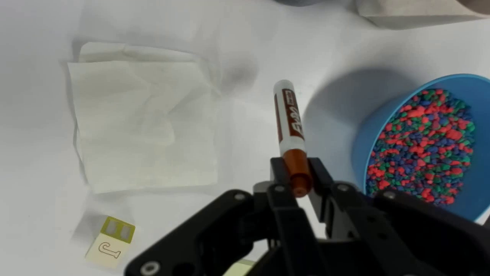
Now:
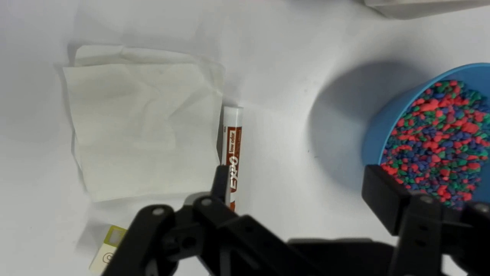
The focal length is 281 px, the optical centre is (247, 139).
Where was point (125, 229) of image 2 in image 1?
[121, 220]
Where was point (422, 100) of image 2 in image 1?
[410, 107]
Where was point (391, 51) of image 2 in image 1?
[383, 58]
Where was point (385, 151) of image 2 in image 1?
[373, 153]
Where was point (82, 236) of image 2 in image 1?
[79, 226]
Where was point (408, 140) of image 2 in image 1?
[395, 144]
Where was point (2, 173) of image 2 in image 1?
[4, 161]
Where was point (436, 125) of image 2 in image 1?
[422, 131]
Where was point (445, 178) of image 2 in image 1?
[430, 181]
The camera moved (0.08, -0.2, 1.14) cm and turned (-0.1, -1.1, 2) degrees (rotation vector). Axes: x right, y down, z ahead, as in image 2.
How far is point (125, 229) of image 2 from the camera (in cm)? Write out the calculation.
Same point in image 1: (121, 220)
Lens distortion: small
With the camera's turn undone = (121, 220) rotated by (0.1, 1.1, -2) degrees = (130, 223)
Shift in y = 223 - 229 = -6 px, too small to triangulate
Depth ≈ 28.0 cm
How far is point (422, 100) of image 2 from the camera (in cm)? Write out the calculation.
Same point in image 1: (410, 107)
Lens distortion: small
With the camera's turn undone = (410, 107) rotated by (0.1, 1.1, -2) degrees = (416, 100)
Shift in x = 416 - 422 = -6 px, too small to triangulate
Depth ≈ 26.1 cm
